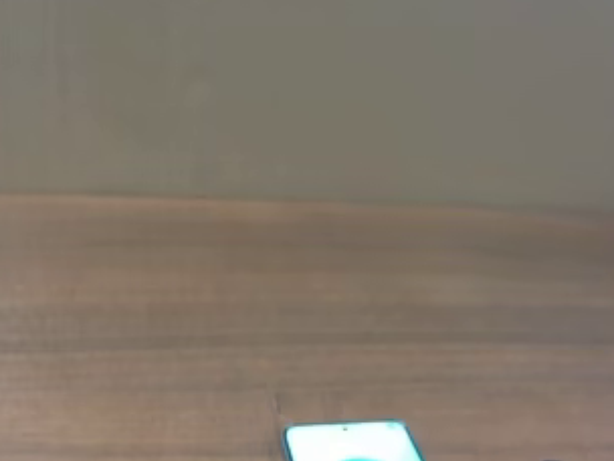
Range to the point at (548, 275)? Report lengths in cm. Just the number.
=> 56.7
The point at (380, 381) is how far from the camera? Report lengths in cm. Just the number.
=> 40.9
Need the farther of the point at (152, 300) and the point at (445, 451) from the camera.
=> point at (152, 300)
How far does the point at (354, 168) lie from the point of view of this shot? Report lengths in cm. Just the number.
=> 64.3
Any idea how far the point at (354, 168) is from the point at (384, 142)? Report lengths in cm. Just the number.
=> 3.7
